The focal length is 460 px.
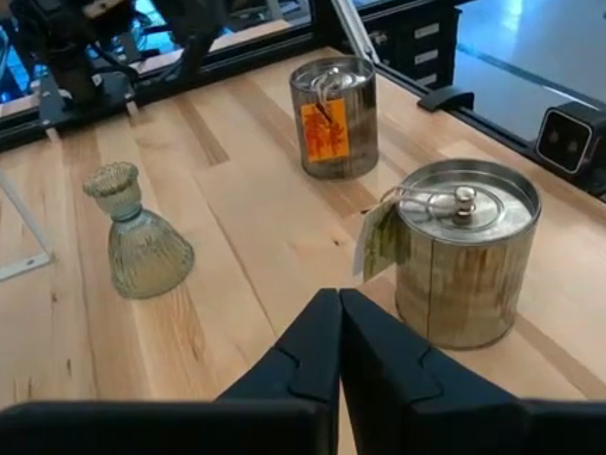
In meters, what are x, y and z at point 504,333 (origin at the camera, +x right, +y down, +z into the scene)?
(0.132, 0.069, 0.296)

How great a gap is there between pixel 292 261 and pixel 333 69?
18.7 cm

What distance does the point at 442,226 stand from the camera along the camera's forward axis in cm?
25.0

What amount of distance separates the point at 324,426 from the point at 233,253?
363mm

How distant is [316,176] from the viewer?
45.7 centimetres

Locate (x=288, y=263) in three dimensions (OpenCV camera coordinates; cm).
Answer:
(-1.2, 3.0, 37.6)

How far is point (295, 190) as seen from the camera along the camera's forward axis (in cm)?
45.3

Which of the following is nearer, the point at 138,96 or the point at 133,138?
the point at 133,138

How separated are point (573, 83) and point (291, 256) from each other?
2518 millimetres

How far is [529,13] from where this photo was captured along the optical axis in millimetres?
3166

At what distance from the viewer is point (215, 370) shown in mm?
308

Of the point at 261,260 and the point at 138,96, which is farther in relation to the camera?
the point at 138,96

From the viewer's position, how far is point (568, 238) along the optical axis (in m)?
0.352

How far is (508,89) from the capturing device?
2391 millimetres

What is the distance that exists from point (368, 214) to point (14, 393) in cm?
27.8

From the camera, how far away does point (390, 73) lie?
625 mm

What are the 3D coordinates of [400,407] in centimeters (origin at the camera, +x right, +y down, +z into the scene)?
(1.3, 2.4, 6.1)

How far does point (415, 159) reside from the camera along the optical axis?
1.515ft

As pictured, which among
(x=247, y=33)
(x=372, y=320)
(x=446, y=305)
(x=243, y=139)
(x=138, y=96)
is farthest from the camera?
(x=247, y=33)

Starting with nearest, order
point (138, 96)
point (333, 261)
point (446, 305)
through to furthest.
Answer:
point (446, 305)
point (333, 261)
point (138, 96)

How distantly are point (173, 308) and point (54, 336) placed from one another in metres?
0.096

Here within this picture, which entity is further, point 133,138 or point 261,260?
point 133,138

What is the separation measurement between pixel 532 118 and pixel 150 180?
2.105m
